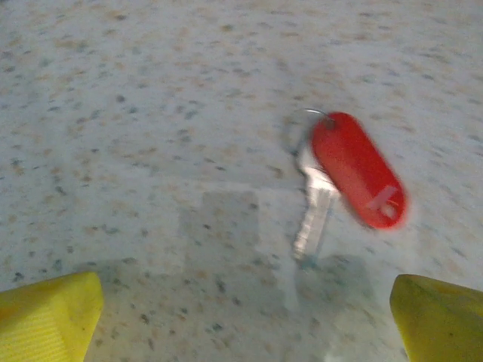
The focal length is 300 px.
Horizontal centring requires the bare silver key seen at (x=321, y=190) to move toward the left.
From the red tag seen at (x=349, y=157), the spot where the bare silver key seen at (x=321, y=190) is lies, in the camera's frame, 10 millimetres to the left, 12 millimetres down and 2 millimetres forward.
